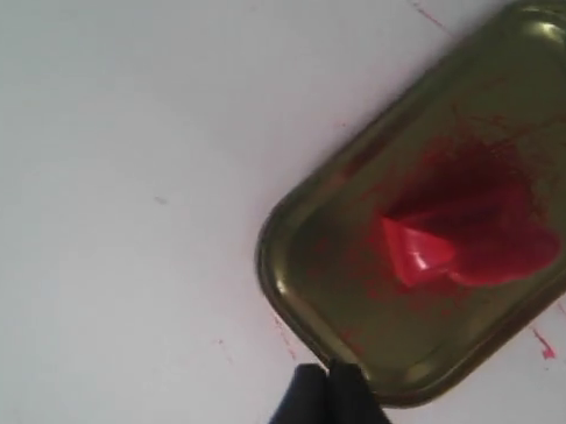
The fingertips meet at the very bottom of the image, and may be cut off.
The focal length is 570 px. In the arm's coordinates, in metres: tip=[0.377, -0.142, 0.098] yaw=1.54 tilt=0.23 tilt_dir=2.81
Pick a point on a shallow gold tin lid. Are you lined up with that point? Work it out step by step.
Shallow gold tin lid: pixel (542, 80)
Going straight down, the gripper lands at: (308, 319)
Gap right in the picture ≈ 0.077 m
Gap up in the picture ≈ 0.077 m
Picture right, in the arm's axes = (cos(yaw), sin(yaw)) = (cos(1.54), sin(1.54)) = (0.031, 1.000)
Picture up, in the arm's axes = (-sin(yaw), cos(yaw)) = (-1.000, 0.031)
Move = gap right × picture right + gap up × picture up = 0.077 × (0.031, 1.000) + 0.077 × (-1.000, 0.031) = (-0.075, 0.079) m
Goal = tip + move = (0.377, -0.142) + (-0.075, 0.079) = (0.302, -0.063) m
Distance to move = √((-0.075)² + 0.079²) = 0.109 m
Lined up (within 0.02 m)? 0.109 ≥ 0.02, so no
